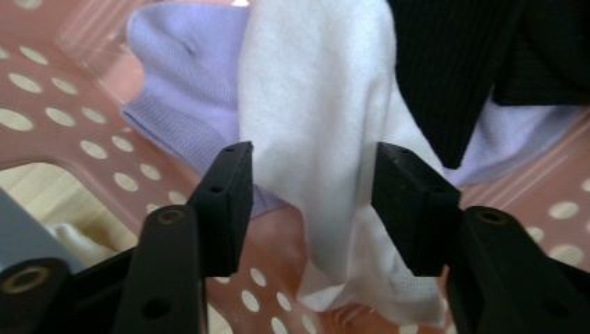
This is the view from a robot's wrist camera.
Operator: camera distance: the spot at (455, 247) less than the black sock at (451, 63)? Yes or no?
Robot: yes
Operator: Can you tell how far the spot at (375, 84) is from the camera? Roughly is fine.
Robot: 9 centimeters
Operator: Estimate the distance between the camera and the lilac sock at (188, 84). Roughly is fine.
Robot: 12 centimeters
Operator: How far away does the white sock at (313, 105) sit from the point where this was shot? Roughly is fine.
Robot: 11 centimeters
